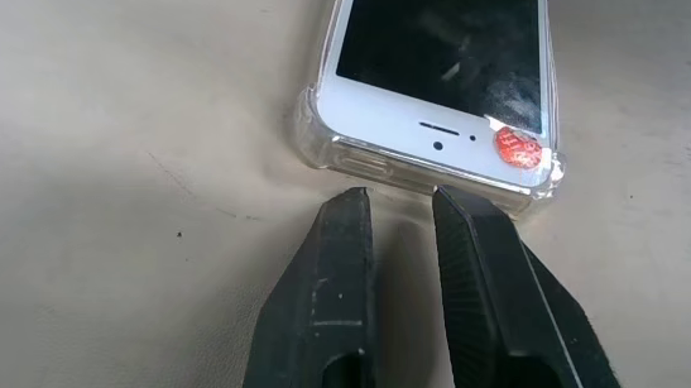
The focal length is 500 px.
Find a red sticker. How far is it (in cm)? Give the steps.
Location: (517, 148)
Edge pixels: (494, 138), (539, 161)
Apparent size = sqrt((539 - 494)^2 + (161 - 138)^2) = 51 px
Real size ≈ 1.1 cm
Depth = focal length * real size / apparent size = 500 * 1.1 / 51 = 10.8 cm
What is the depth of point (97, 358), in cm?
8.0
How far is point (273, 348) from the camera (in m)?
0.061
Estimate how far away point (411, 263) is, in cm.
10.3
